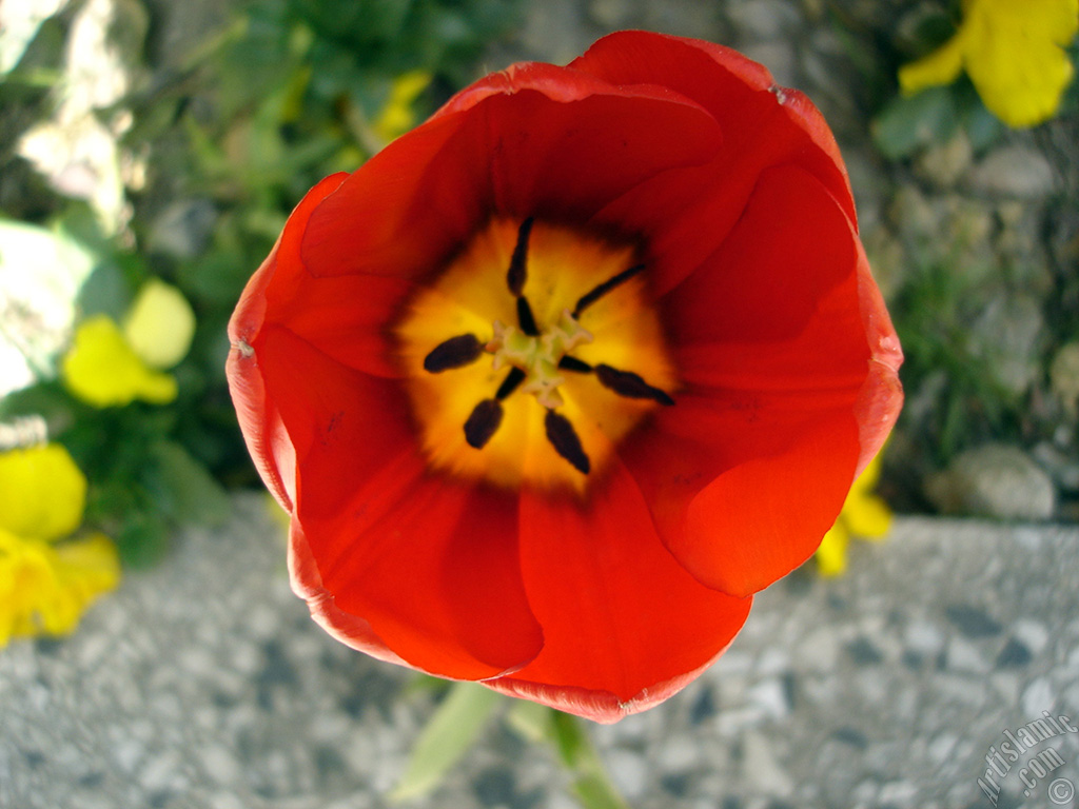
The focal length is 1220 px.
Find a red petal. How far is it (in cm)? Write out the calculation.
Pixel: (769, 390)
Opposite edges: (724, 590), (815, 179)
Apparent size = √((815 − 724)² + (590 − 179)²) = 421 px
Real size ≈ 4.4 cm
Distance = focal length × real size ÷ apparent size = 1220 × 4.4 ÷ 421 = 12.8 cm
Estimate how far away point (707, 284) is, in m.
0.14
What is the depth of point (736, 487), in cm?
12.9
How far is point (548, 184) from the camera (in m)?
0.13
